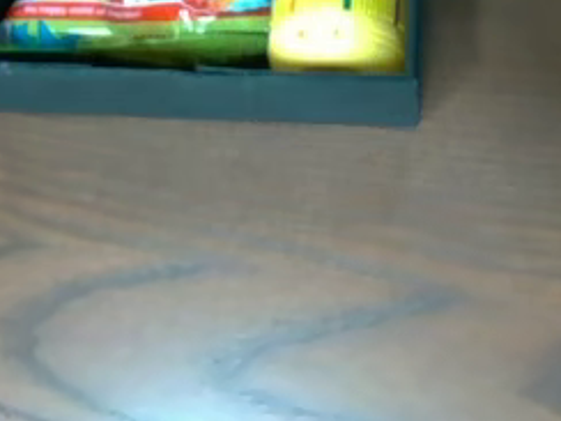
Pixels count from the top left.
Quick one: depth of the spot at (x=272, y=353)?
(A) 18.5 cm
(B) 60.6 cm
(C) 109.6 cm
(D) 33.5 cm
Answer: D
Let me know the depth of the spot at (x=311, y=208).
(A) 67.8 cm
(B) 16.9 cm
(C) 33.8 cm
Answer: C
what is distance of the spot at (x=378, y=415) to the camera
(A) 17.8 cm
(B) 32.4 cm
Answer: B
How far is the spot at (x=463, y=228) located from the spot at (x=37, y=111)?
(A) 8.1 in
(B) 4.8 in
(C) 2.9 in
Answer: A
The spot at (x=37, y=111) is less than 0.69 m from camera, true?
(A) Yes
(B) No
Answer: A
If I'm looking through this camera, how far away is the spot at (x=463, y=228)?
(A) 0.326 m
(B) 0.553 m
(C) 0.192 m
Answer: A
